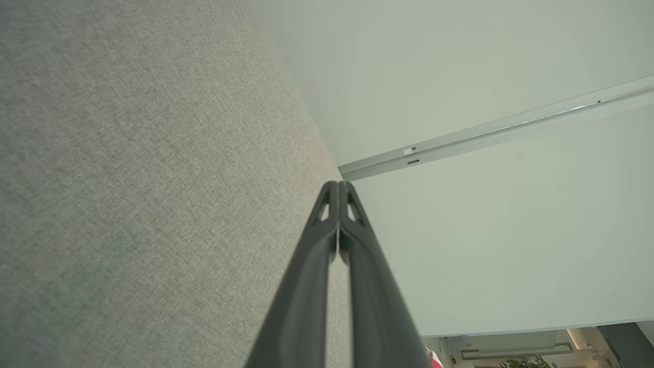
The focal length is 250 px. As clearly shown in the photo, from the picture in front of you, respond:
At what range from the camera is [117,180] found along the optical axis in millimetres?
131

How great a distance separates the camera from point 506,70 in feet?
1.910

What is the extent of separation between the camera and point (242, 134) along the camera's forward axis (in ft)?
0.752

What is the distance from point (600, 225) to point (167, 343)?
3.523 feet

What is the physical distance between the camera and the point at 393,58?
2.030 ft

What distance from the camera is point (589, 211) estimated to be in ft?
2.274

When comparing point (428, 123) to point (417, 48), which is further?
point (428, 123)

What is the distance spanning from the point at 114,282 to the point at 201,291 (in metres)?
0.050

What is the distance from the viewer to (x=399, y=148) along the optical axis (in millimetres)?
741

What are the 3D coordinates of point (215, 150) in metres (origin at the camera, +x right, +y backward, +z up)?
(-0.088, -0.195, 0.020)

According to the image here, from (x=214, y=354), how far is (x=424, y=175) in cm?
73.7

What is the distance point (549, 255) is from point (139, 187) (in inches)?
44.91

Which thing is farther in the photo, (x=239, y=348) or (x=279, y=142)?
(x=279, y=142)

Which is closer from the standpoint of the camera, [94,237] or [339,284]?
[94,237]

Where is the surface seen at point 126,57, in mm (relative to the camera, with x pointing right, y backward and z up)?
(-125, -150, 73)

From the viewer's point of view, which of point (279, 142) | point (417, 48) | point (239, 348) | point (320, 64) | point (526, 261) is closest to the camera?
point (239, 348)

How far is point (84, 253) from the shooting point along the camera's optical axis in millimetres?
112

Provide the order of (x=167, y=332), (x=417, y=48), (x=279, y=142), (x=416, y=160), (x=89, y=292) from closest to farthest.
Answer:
(x=89, y=292)
(x=167, y=332)
(x=279, y=142)
(x=417, y=48)
(x=416, y=160)

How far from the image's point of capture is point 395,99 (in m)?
0.669

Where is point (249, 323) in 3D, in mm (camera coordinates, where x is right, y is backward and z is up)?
(-59, -184, -112)

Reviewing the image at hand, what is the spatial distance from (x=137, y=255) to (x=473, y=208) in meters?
0.892

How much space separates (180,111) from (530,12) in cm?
71.3

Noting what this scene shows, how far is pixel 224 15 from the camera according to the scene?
257 millimetres
